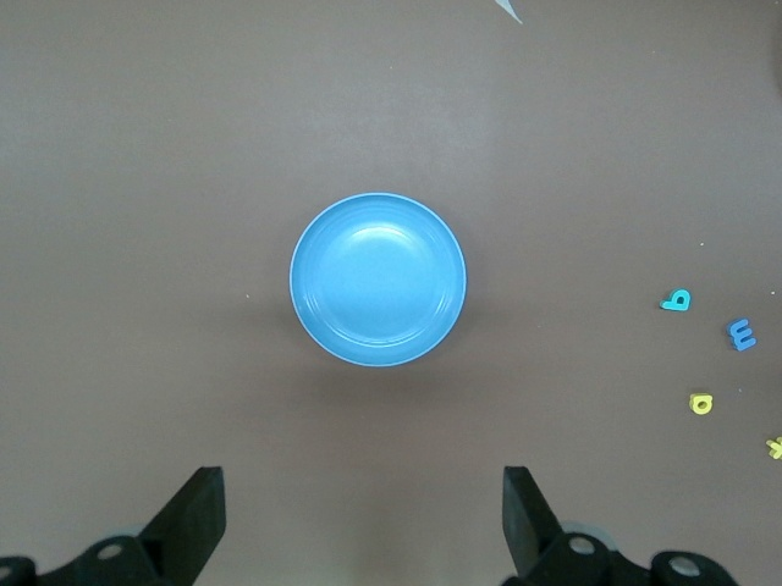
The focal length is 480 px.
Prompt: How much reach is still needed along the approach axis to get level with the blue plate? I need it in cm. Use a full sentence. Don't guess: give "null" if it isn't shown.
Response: The remaining forward travel before the fingers are even with the blue plate is 39.2 cm.

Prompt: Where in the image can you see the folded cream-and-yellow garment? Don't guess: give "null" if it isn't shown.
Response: null

